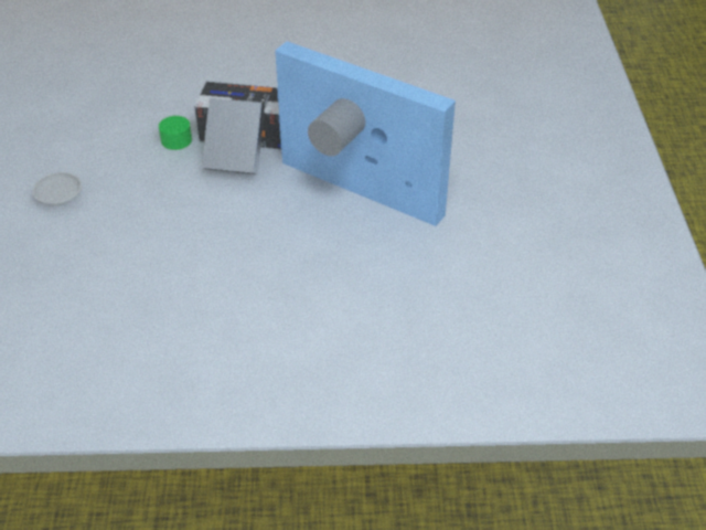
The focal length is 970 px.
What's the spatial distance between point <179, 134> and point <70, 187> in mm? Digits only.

141

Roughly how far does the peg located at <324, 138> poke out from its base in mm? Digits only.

47

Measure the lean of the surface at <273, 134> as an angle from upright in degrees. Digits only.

0

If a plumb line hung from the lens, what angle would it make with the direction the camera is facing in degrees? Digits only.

46

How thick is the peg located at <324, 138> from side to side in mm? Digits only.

43

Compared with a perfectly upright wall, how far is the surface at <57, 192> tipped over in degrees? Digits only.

90

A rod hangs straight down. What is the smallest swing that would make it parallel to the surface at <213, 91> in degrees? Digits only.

90

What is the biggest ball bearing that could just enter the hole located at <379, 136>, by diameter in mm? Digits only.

20

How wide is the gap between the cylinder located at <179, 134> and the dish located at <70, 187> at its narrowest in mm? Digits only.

111

